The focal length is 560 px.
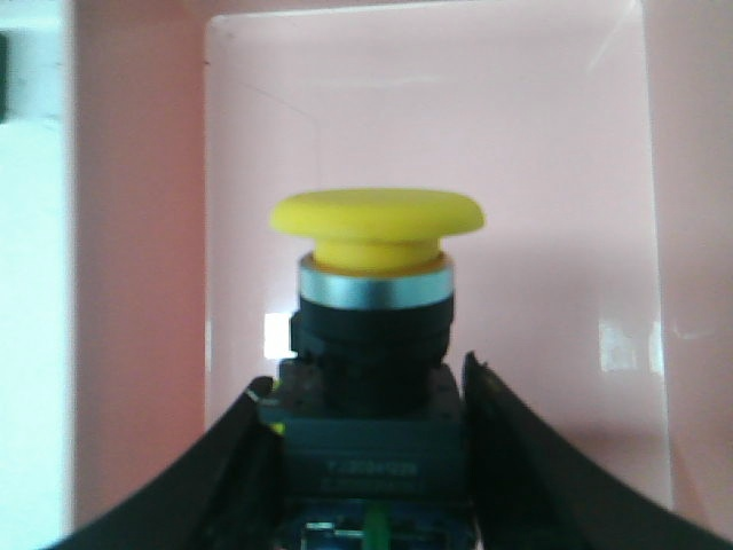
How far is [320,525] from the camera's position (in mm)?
93

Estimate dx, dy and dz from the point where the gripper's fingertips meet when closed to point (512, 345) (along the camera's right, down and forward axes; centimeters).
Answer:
(6.7, 0.7, 14.9)

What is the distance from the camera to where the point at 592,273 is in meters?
0.27

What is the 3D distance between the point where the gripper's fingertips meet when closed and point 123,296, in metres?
0.14

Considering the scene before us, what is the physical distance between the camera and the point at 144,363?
227 mm

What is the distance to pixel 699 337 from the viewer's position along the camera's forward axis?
0.767ft

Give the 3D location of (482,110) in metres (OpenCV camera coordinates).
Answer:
(0.058, -0.074, 0.276)

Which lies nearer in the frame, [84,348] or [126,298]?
[84,348]

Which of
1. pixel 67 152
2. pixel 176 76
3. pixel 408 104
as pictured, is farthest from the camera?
pixel 408 104

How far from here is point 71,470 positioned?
0.18 meters

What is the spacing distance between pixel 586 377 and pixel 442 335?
0.19 metres

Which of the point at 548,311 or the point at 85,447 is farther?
the point at 548,311

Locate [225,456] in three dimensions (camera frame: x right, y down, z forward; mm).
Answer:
(-20, 28, 81)

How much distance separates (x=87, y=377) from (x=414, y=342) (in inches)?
5.70

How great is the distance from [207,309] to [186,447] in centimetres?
6.5

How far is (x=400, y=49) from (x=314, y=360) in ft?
0.72

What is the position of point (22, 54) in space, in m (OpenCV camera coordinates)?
(-0.184, -0.112, 0.306)

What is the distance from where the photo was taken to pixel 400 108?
281mm

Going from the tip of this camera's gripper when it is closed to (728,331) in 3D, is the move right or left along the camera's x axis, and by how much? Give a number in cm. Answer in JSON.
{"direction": "right", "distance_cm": 13.4}

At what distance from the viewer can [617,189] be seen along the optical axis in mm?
267

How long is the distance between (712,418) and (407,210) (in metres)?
0.20

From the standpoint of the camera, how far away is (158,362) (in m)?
0.24

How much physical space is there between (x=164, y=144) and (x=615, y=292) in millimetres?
215

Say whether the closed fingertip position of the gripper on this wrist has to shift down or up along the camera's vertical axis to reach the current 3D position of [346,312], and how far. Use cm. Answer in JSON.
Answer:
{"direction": "up", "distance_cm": 2.4}

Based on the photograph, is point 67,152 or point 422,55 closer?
point 67,152

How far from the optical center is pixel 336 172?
0.28 meters

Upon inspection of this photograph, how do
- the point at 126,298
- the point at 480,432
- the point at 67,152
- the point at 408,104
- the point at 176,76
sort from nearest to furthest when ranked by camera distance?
the point at 480,432, the point at 67,152, the point at 126,298, the point at 176,76, the point at 408,104
